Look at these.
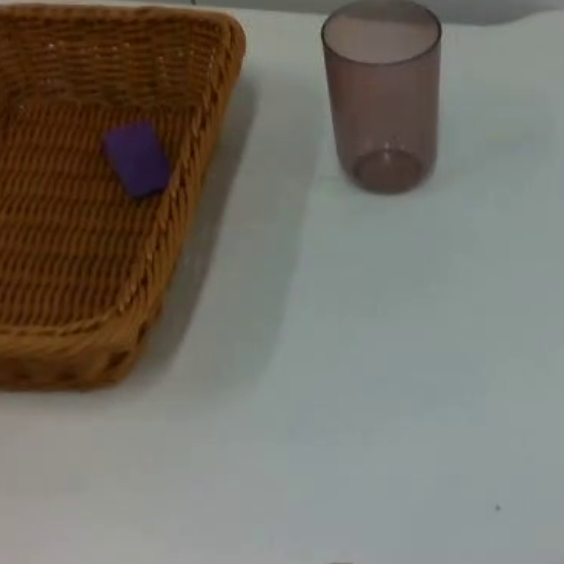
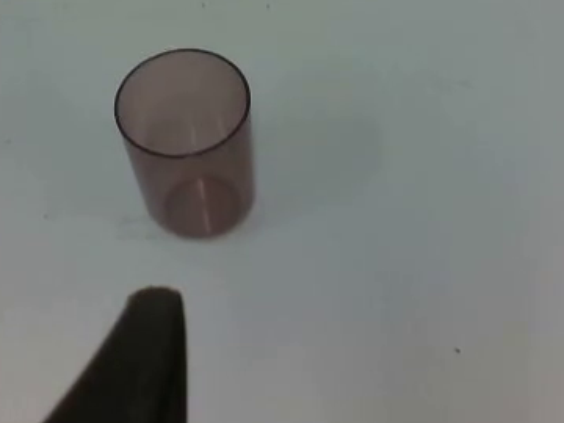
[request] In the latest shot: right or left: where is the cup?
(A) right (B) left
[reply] B
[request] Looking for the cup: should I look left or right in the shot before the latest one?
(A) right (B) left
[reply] A
